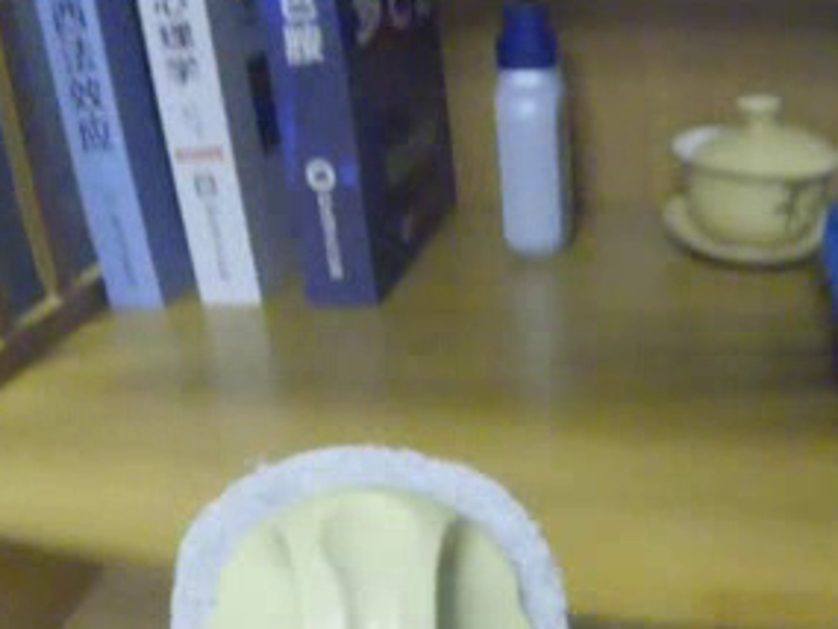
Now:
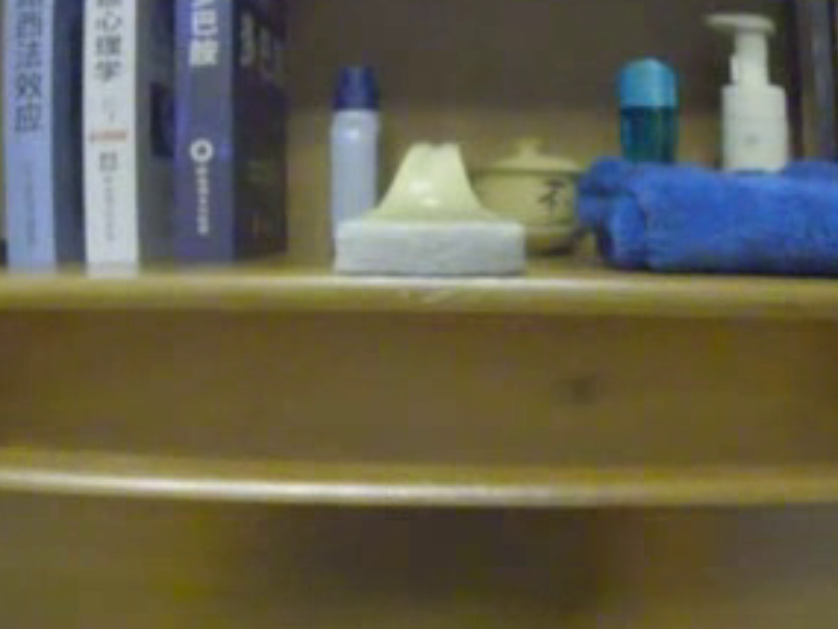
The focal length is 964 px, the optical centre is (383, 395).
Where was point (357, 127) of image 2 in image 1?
[530, 97]
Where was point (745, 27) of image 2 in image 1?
out of view
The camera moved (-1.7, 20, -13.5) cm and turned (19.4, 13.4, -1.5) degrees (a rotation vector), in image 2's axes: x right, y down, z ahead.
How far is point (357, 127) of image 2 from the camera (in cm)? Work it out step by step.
Same point in image 1: (530, 97)
Lens distortion: too large to triangulate
Depth by eye: about 61.7 cm
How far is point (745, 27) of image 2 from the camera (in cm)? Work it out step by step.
Same point in image 1: out of view, so can't triangulate
Depth by eye: about 58.1 cm
